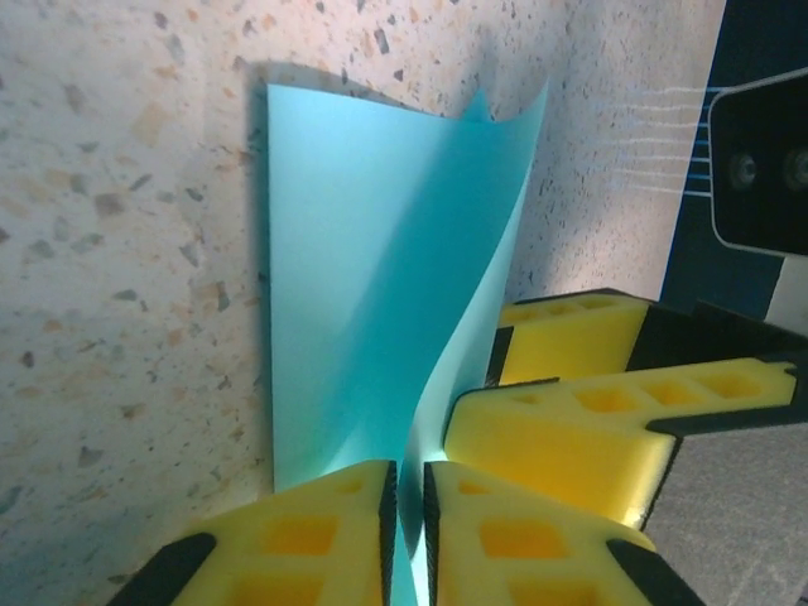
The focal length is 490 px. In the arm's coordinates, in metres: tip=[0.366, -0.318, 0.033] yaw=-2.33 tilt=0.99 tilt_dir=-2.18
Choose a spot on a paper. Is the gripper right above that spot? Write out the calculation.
Paper: at (397, 202)
Spot straight below the gripper: (337, 449)
Gap right in the image: about 0.020 m
Gap up in the image: about 0.049 m
Image right, in the arm's axes = (cos(yaw), sin(yaw)) = (cos(-2.33), sin(-2.33)) = (-0.688, -0.725)
Image up, in the arm's axes = (-sin(yaw), cos(yaw)) = (0.725, -0.688)
Move = gap right * image right + gap up * image up = 0.020 * (-0.688, -0.725) + 0.049 * (0.725, -0.688) = (0.022, -0.048) m
Goal = tip + move = (0.366, -0.318) + (0.022, -0.048) = (0.388, -0.366) m
Length of the move = sqrt(0.022^2 + (-0.048)^2) = 0.053 m
Lined up (within 0.02 m)? 0.053 >= 0.02, so no
